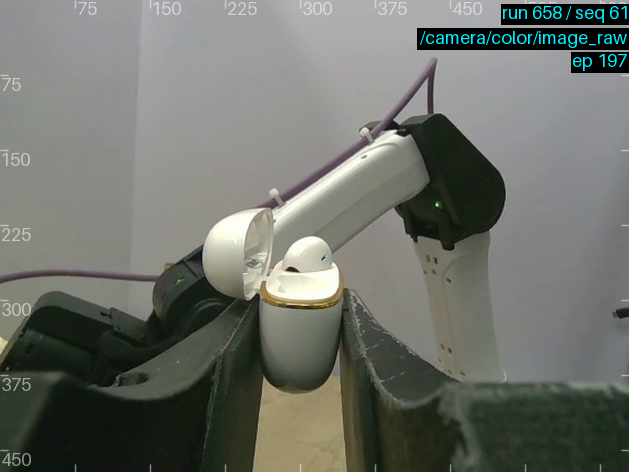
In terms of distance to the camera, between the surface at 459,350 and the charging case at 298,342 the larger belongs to the surface at 459,350.
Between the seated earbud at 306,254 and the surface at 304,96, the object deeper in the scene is the surface at 304,96.
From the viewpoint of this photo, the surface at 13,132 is 71 cm away.
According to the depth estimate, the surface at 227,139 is 89 cm from the camera.
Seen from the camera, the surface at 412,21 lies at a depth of 75 cm.
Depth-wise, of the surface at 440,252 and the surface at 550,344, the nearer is the surface at 440,252.
